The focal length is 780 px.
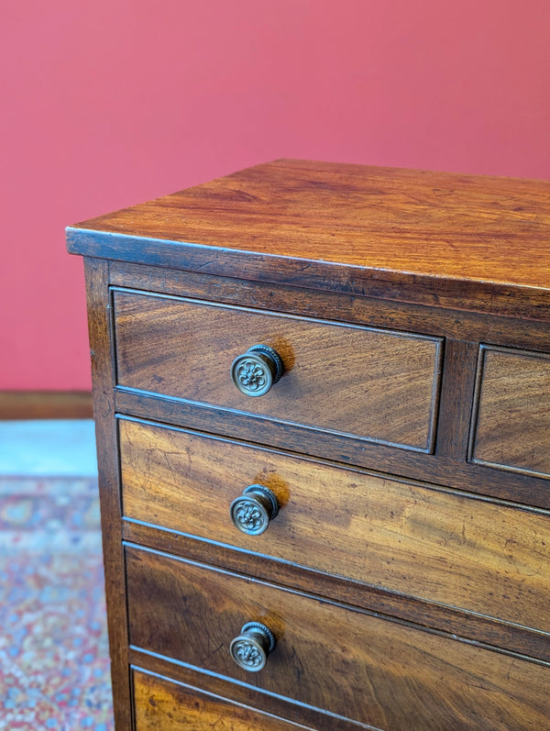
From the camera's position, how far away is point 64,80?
1.68 meters

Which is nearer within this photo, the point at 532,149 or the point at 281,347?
the point at 281,347

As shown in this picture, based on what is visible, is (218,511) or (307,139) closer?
(218,511)

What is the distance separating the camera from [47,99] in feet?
5.57

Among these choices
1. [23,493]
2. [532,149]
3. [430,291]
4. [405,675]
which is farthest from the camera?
[23,493]

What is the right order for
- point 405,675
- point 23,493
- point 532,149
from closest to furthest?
point 405,675, point 532,149, point 23,493

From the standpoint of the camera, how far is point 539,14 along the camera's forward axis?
1.43 metres

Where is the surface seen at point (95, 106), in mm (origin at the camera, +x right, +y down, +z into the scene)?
(-388, -559, 1683)

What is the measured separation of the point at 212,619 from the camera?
0.87 metres

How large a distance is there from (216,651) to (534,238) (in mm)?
563

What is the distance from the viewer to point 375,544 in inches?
29.8

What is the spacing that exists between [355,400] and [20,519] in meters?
1.33

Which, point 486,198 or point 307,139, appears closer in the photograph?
point 486,198

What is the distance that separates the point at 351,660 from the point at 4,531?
119 cm

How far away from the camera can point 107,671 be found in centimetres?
139

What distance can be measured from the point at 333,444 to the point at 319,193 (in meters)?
0.34

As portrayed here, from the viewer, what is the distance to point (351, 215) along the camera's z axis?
82cm

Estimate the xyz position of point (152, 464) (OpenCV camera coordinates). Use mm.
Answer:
(-131, 106, 833)

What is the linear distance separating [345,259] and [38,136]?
4.19 ft

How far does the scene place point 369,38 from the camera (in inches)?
60.0

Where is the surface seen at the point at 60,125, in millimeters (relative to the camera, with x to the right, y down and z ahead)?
(-472, -528, 1708)

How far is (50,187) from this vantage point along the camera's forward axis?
1749 mm

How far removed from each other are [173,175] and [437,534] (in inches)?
46.8
